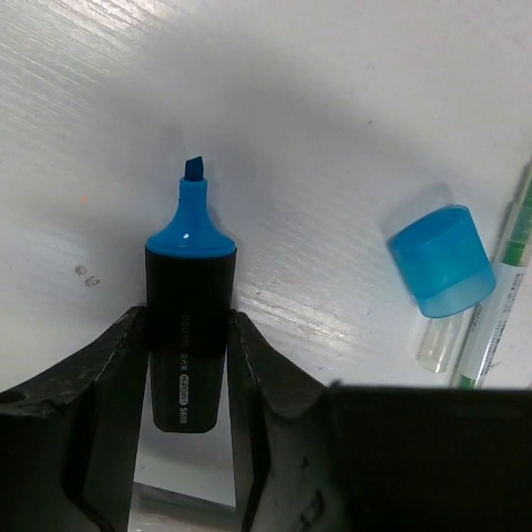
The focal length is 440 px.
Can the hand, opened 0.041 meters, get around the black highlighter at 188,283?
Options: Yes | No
Yes
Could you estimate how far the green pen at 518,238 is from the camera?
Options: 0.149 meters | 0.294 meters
0.149 meters
